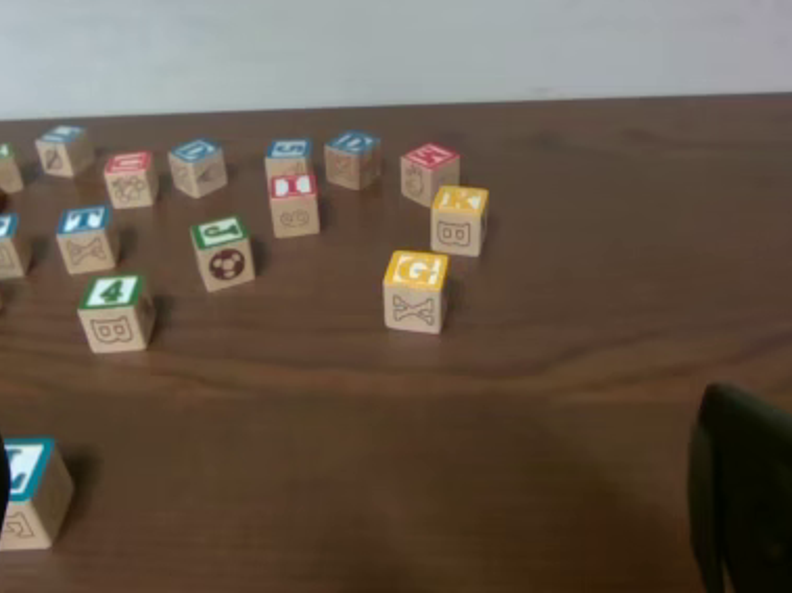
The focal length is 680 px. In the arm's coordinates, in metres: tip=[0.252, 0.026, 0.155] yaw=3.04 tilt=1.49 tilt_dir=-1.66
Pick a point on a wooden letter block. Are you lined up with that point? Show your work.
Wooden letter block: pixel (414, 276)
Going straight down, the gripper lands: below the image
Gap right in the image ≈ 0.032 m
Gap up in the image ≈ 0.221 m
Image right, in the arm's axes = (cos(yaw), sin(yaw)) = (cos(3.04), sin(3.04)) = (-0.995, 0.101)
Image up, in the arm's axes = (-sin(yaw), cos(yaw)) = (-0.101, -0.995)
Move = gap right * image right + gap up * image up = 0.032 * (-0.995, 0.101) + 0.221 * (-0.101, -0.995) = (-0.054, -0.217) m
Goal = tip + move = (0.252, 0.026) + (-0.054, -0.217) = (0.198, -0.191) m
Length of the move = sqrt((-0.054)^2 + (-0.217)^2) = 0.224 m
Lined up (within 0.02 m)? 0.224 >= 0.02, so no
